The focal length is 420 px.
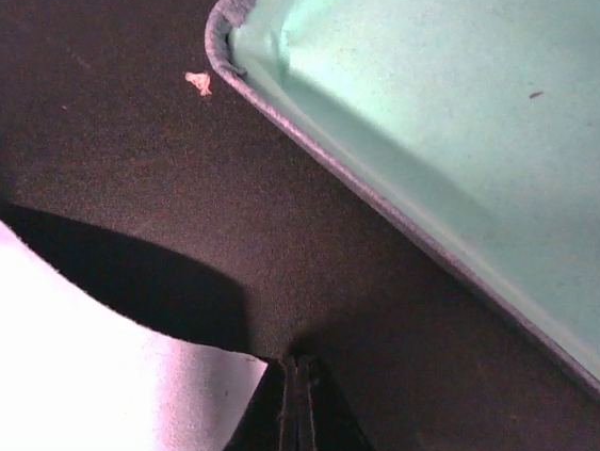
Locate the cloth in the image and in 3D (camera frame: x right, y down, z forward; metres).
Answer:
(86, 393), at (-0.052, 0.041, 0.098)

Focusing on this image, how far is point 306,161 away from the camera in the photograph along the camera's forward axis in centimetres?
9.3

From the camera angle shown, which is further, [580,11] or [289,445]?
[580,11]

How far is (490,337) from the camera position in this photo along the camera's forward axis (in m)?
0.093

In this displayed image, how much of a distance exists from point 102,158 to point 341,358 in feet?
0.238

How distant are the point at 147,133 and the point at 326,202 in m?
0.044

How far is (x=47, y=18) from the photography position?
94mm

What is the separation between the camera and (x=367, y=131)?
0.293 ft

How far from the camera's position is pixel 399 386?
9.5cm

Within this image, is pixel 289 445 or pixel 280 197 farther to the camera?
pixel 280 197

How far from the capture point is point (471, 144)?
3.47 inches

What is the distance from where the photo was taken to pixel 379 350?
0.095 meters

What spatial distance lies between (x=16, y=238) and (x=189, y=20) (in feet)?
0.215

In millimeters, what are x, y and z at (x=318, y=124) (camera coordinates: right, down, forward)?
(4, -21, 88)

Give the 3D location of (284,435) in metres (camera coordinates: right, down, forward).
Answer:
(-0.002, 0.031, 0.061)

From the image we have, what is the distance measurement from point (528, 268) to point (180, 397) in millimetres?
83

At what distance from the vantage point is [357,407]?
0.317 feet
